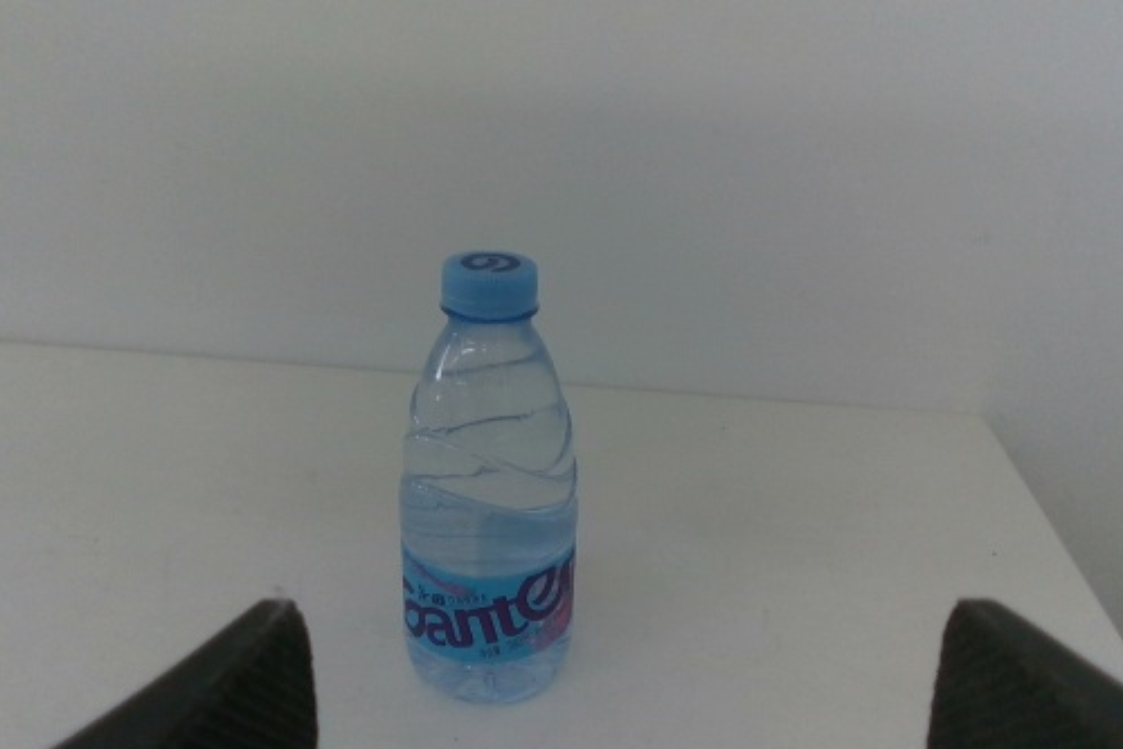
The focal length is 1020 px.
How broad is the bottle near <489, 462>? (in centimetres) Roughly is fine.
Somewhere near 6 cm.

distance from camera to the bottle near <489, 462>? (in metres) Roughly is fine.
Looks like 0.34 m.

